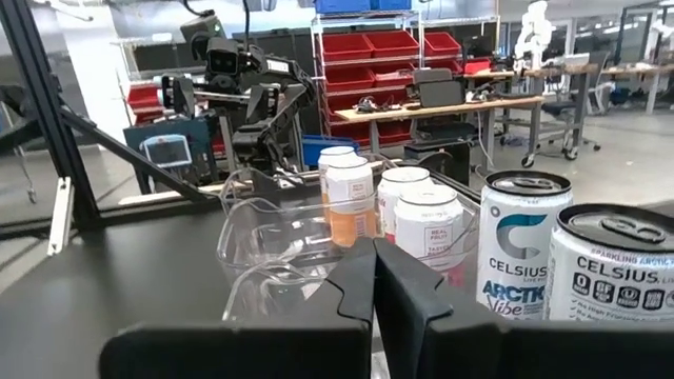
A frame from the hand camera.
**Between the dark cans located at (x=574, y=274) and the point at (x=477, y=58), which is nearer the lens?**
The closer one is the dark cans located at (x=574, y=274).

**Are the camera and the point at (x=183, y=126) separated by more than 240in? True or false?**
false

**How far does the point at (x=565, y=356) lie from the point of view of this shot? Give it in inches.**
Roughly 1.4in.

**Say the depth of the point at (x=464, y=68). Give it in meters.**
Roughly 3.557m.

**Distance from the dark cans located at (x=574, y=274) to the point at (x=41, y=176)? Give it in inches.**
190.0in

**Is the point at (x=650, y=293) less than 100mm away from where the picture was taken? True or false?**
false

